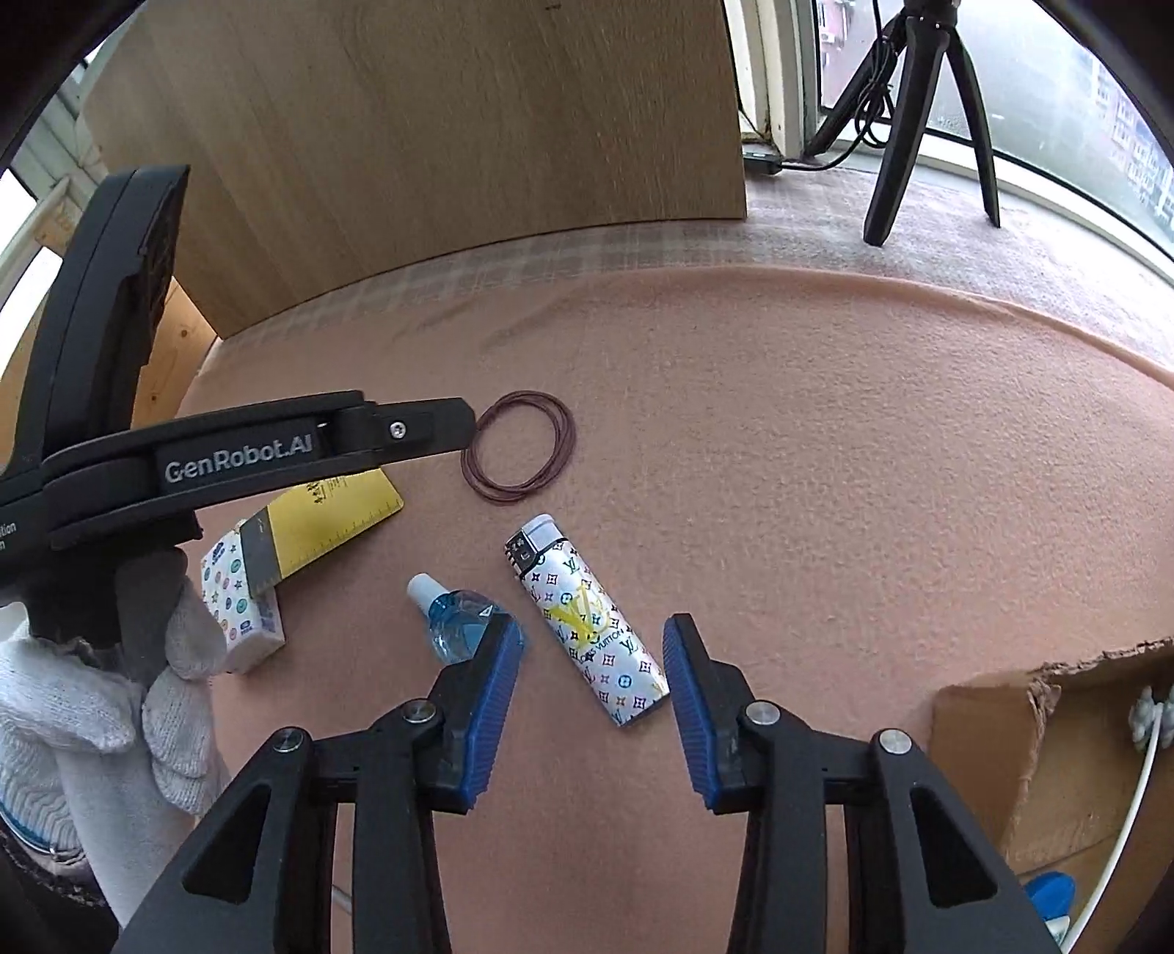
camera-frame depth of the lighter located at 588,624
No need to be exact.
15 cm

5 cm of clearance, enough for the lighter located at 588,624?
yes

